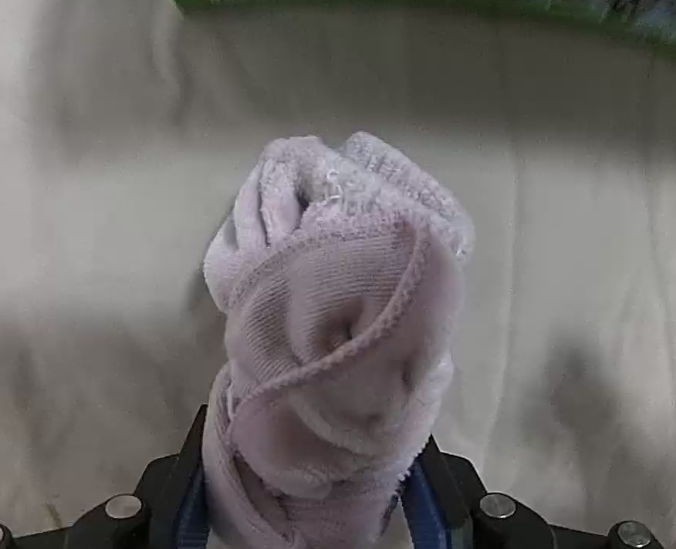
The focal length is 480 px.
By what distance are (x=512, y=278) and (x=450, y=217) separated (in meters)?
0.025

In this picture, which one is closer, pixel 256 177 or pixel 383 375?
pixel 383 375

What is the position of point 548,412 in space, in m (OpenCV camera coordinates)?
(0.057, 0.036, 0.114)

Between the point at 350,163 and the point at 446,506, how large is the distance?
0.071 metres

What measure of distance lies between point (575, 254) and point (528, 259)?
1.4cm

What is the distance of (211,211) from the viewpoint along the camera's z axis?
0.106m

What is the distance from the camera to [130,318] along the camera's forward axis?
10.6 centimetres

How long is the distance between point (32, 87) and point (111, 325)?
0.226 ft

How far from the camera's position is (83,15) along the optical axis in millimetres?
100

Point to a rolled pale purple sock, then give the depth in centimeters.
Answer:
(333, 353), 7.8 centimeters

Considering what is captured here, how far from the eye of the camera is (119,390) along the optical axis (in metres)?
0.107

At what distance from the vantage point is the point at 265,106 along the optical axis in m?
0.105

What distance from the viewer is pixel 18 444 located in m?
0.105

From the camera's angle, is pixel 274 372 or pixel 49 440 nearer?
pixel 274 372

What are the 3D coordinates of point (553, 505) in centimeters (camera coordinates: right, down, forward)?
(6.4, 6.6, 11.6)

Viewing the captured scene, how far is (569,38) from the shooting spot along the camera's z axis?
0.352 feet

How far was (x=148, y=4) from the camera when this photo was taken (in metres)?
0.101
